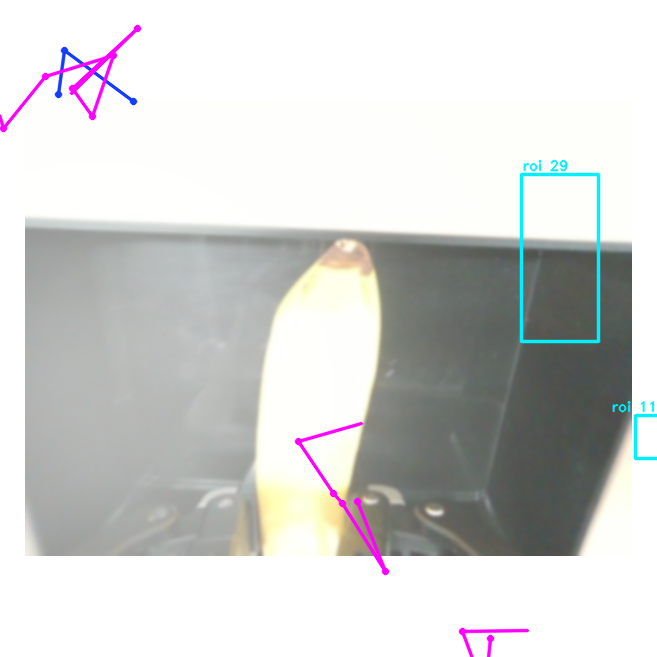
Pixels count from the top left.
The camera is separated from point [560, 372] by 22.8 cm.
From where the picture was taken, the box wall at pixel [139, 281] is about 25.7 cm away.
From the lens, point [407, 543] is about 10.5 cm away.
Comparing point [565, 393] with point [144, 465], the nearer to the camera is point [565, 393].
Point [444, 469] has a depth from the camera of 30.4 cm.
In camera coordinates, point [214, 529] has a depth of 9.9 cm.
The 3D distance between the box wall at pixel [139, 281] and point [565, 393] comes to 29.0 cm.
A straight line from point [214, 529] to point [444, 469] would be 24.8 cm long.
